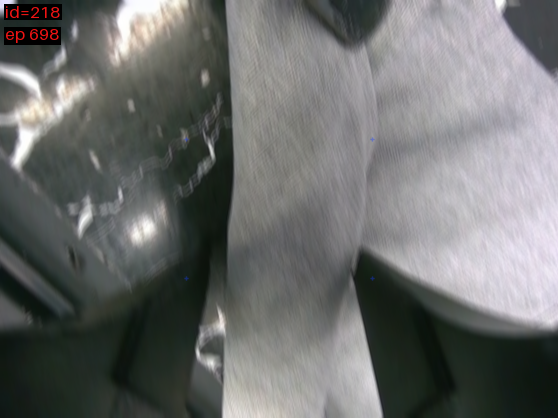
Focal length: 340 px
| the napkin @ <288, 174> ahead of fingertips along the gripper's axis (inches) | 0.3 |
